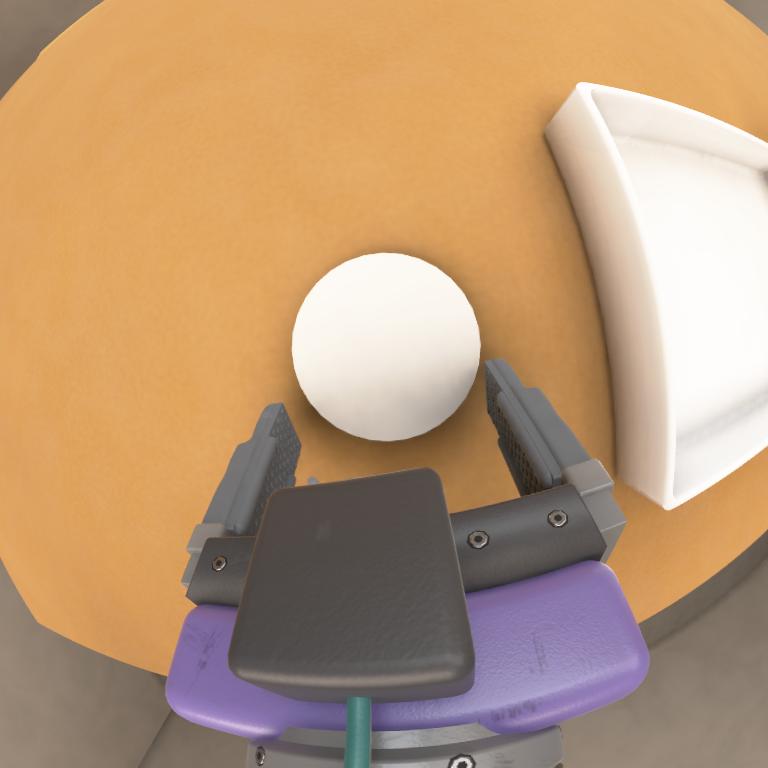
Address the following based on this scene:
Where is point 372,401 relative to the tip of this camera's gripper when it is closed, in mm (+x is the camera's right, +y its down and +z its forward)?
(-7, -3, -3)

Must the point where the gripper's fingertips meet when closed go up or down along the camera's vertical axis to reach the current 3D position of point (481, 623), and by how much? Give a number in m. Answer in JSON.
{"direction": "down", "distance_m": 0.030}

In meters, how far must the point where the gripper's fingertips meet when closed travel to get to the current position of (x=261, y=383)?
0.075

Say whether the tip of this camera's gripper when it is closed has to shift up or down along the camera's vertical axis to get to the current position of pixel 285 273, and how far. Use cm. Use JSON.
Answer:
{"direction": "up", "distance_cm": 7.2}

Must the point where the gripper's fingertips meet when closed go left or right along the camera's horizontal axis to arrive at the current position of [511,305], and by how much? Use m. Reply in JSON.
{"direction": "right", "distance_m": 0.069}

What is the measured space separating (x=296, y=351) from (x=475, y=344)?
8.5 centimetres

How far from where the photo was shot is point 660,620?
3.379ft

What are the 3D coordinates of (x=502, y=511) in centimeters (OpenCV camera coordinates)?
(2.6, 2.8, 6.7)

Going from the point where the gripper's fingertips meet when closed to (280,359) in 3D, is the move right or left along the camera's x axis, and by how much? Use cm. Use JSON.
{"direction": "left", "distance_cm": 5.9}

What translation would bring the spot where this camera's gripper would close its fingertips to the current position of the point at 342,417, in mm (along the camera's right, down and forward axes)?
(-21, 5, 1)

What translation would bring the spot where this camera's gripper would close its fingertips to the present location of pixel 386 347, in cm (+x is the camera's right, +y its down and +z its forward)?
(0.0, -2.7, -0.6)

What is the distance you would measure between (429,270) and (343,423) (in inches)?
3.28

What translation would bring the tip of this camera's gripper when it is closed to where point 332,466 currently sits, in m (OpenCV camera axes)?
(-0.031, 0.036, 0.028)

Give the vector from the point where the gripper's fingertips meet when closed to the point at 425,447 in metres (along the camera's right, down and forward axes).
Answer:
(0.022, 0.025, 0.025)

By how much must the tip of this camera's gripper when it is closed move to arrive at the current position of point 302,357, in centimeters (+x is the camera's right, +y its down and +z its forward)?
(-4.0, -2.3, -0.2)

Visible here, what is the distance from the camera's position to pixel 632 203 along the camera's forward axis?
0.366ft

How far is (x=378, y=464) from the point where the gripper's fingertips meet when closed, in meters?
0.044

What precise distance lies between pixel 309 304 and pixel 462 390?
3.28 inches

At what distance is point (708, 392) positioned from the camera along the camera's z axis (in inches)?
6.56

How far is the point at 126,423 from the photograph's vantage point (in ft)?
0.618
